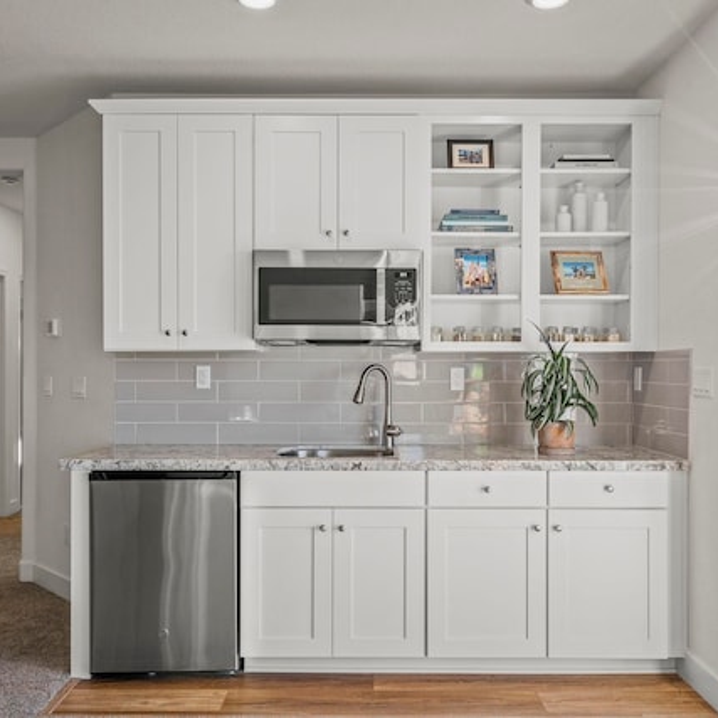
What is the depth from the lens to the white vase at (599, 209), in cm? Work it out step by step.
Edges: (599, 192), (599, 232)
Real span across the line of sight ~ 17.9 cm
Span in the image = 232 - 192 = 40 px
Focal length ~ 780 px
Depth = focal length * real span / span in the image = 780 * 17.9 / 40 = 349.0 cm
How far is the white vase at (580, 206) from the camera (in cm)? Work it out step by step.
Edges: (579, 180), (579, 232)
Real span across the line of sight ~ 23.0 cm
Span in the image = 232 - 180 = 52 px
Depth = focal length * real span / span in the image = 780 * 23.0 / 52 = 345.0 cm
